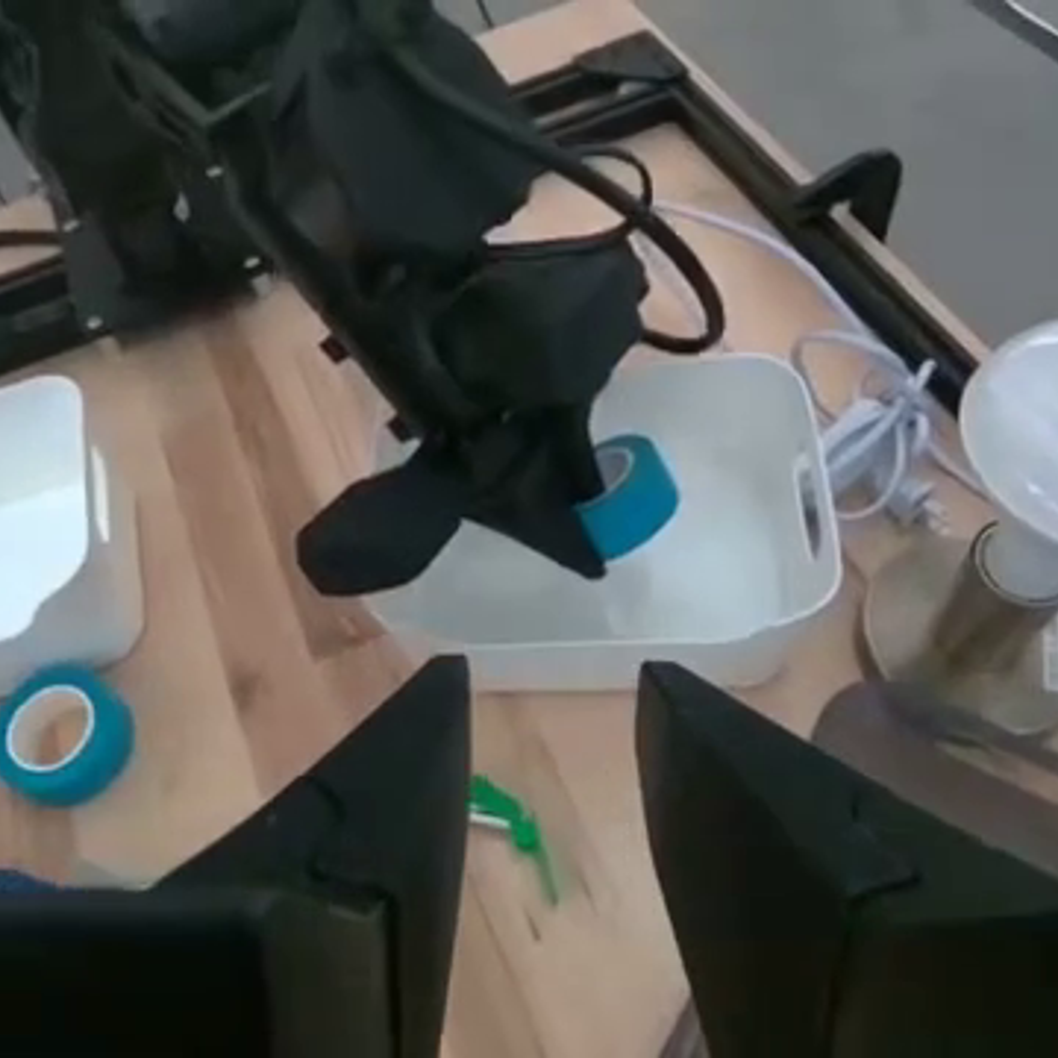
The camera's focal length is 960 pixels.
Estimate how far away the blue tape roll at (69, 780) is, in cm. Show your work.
Physical span ≈ 6.7 cm
Edges: (14, 693), (108, 787)
Apparent span = sqrt((108 - 14)^2 + (787 - 693)^2) = 133 px
Distance from the camera = focal length * physical span / apparent span = 960 * 6.7 / 133 = 48.4 cm
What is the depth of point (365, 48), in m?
0.258
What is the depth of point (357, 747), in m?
0.080
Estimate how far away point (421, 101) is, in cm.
26.5
